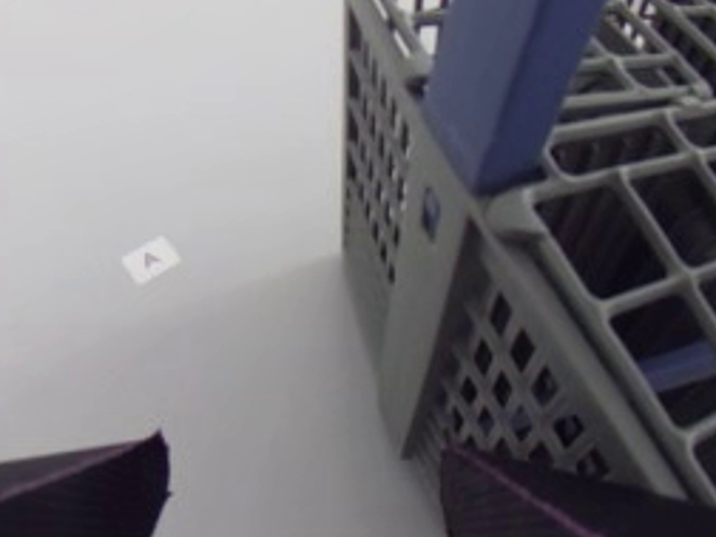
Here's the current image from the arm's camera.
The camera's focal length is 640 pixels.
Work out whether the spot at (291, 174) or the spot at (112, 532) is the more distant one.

spot at (291, 174)

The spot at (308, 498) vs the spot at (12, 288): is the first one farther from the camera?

nope

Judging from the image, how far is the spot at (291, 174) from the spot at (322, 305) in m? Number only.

0.062

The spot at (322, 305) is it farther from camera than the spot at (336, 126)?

nope

